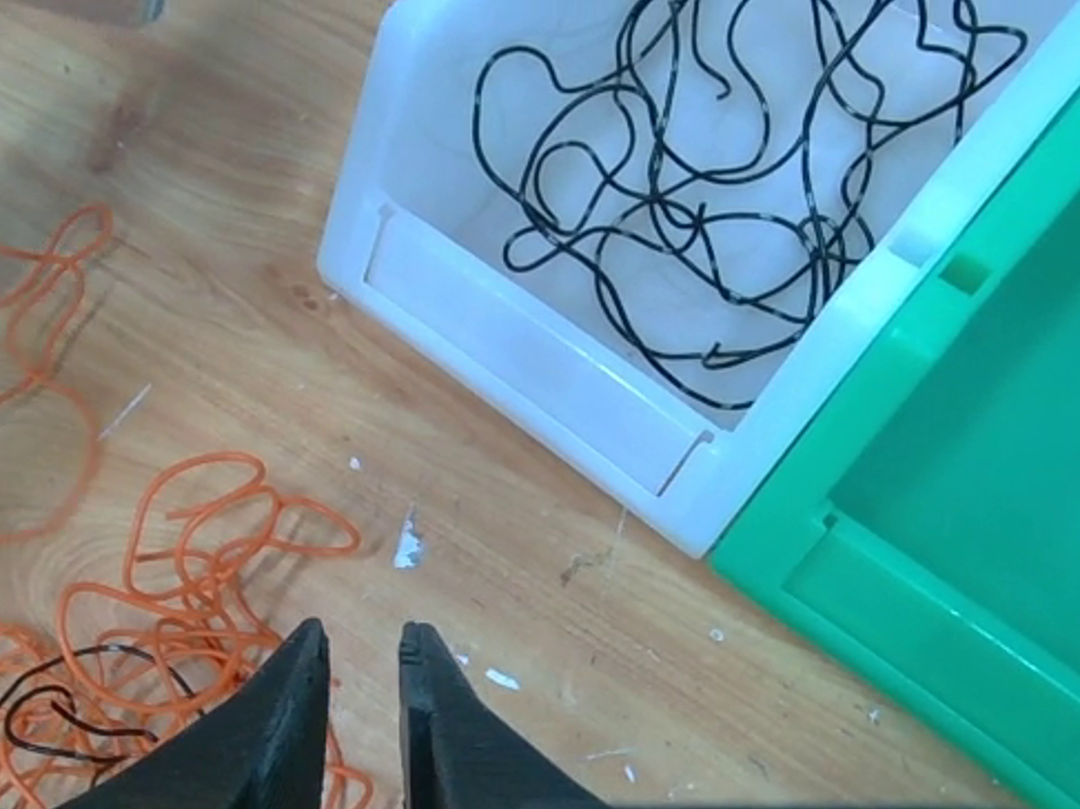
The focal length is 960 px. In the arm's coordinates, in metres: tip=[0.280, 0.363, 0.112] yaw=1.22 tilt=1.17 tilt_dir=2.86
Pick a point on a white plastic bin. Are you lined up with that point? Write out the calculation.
White plastic bin: pixel (508, 329)
Spot straight below the gripper: (441, 713)
Error right in the picture ≈ 0.021 m
Error up in the picture ≈ 0.082 m
Picture right, in the arm's axes = (cos(yaw), sin(yaw)) = (cos(1.22), sin(1.22)) = (0.344, 0.939)
Picture up, in the arm's axes = (-sin(yaw), cos(yaw)) = (-0.939, 0.344)
Move = error right × picture right + error up × picture up = 0.021 × (0.344, 0.939) + 0.082 × (-0.939, 0.344) = (-0.070, 0.048) m
Target = tip + move = (0.280, 0.363) + (-0.070, 0.048) = (0.210, 0.411) m
Distance to move = √((-0.070)² + 0.048²) = 0.085 m
Lined up (within 0.02 m)? 0.085 ≥ 0.02, so no
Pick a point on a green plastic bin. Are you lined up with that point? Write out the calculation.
Green plastic bin: pixel (1045, 528)
Spot straight below the gripper: (441, 713)
Error right in the picture ≈ 0.147 m
Error up in the picture ≈ 0.042 m
Picture right, in the arm's axes = (cos(yaw), sin(yaw)) = (cos(1.22), sin(1.22)) = (0.344, 0.939)
Picture up, in the arm's axes = (-sin(yaw), cos(yaw)) = (-0.939, 0.344)
Move = error right × picture right + error up × picture up = 0.147 × (0.344, 0.939) + 0.042 × (-0.939, 0.344) = (0.011, 0.152) m
Target = tip + move = (0.280, 0.363) + (0.011, 0.152) = (0.291, 0.515) m
Distance to move = √(0.011² + 0.152²) = 0.152 m
Lined up (within 0.02 m)? 0.152 ≥ 0.02, so no
